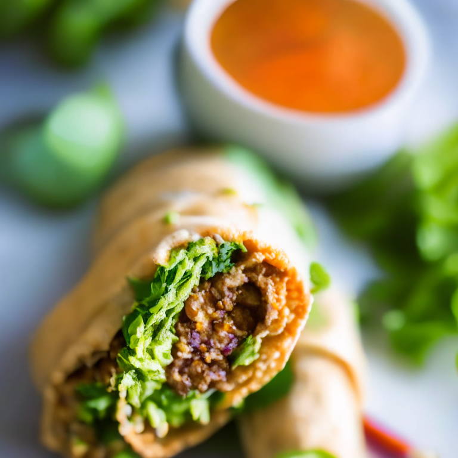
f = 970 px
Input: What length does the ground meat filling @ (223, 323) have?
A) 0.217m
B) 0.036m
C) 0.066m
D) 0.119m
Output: B
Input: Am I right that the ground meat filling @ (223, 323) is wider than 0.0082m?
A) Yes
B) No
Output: A
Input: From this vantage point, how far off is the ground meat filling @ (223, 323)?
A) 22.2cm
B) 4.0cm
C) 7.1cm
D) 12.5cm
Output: A
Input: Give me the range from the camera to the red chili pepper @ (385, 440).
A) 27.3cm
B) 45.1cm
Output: A
